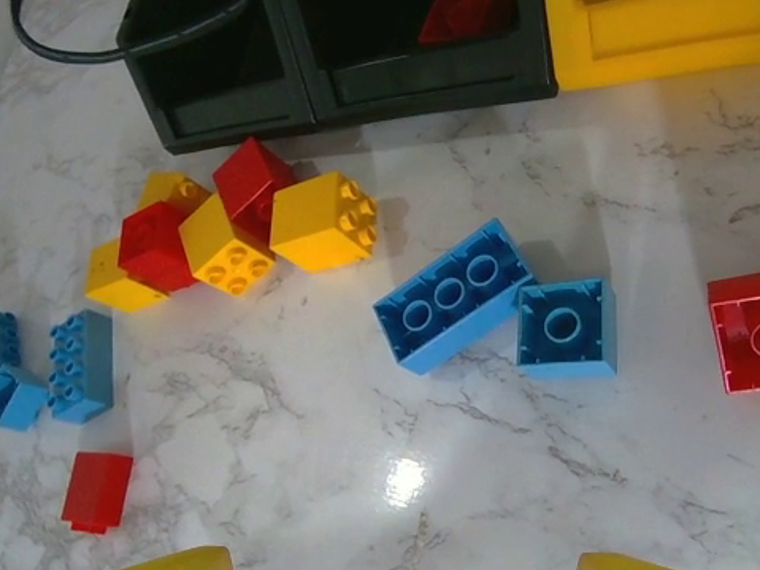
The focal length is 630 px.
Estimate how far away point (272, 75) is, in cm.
39.0
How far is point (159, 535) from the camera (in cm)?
32.2
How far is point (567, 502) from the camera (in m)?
0.225
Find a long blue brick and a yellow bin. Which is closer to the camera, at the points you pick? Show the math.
Long blue brick: at (81, 340), depth: about 37.7 cm
Yellow bin: at (629, 19), depth: about 22.1 cm
Compare the depths: 22.1 < 37.7
Closer to the camera: yellow bin
